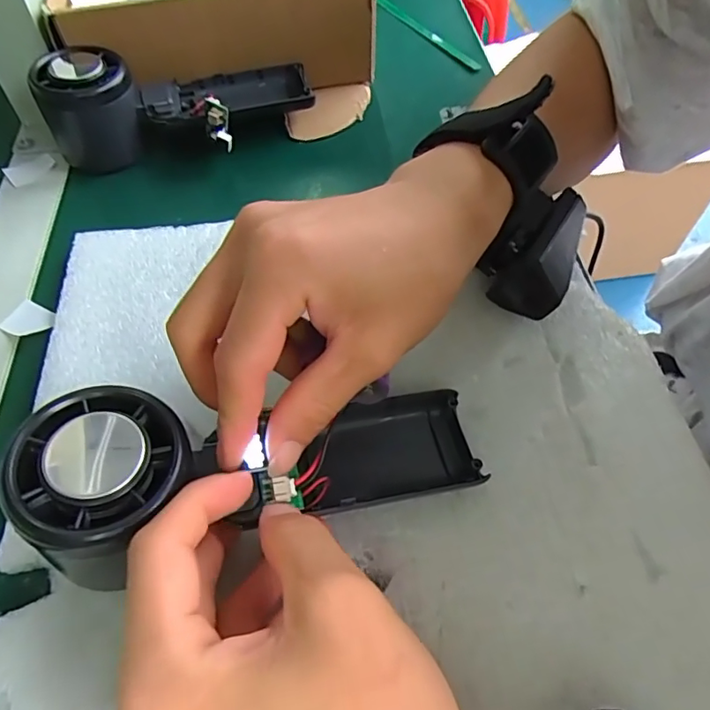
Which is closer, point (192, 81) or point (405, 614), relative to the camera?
point (405, 614)

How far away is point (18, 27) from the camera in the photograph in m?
0.32

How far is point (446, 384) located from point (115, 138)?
0.25 m

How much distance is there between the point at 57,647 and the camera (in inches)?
7.36

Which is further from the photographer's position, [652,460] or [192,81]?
[192,81]

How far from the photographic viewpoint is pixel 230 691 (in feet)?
0.41

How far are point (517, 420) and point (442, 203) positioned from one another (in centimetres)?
9.9

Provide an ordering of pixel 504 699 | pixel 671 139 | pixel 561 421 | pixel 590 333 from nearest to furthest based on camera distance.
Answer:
pixel 504 699, pixel 561 421, pixel 590 333, pixel 671 139

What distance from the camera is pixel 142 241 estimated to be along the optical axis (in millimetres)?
292

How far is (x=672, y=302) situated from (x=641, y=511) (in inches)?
7.00

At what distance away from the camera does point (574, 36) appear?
29.6cm

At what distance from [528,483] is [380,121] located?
267 mm

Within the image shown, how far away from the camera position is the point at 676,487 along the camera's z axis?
220 mm

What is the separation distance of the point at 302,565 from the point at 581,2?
32.7 centimetres

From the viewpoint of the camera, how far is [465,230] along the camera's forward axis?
0.664 ft

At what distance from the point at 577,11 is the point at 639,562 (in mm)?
284

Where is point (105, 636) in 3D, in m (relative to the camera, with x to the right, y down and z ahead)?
(-0.086, 0.097, 0.189)

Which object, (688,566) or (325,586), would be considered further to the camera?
(688,566)

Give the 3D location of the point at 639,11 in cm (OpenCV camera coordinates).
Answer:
(13.6, -16.4, 25.8)

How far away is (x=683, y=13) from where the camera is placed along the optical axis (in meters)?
0.25

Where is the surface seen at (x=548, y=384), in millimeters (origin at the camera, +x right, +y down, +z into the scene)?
(87, 13, 246)

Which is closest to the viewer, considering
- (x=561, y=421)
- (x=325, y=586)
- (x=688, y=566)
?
(x=325, y=586)

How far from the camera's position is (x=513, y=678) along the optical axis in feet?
0.60
